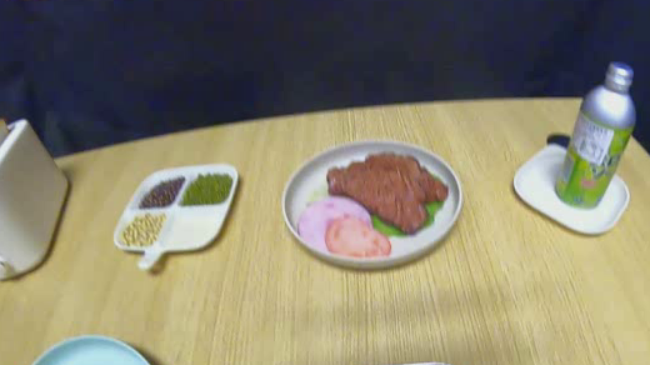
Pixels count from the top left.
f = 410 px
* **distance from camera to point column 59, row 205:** 61.0 cm
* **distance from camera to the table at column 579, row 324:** 31.2 cm
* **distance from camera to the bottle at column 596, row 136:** 37.1 cm
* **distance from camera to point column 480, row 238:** 42.3 cm
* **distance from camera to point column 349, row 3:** 60.0 cm
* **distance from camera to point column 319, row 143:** 63.6 cm
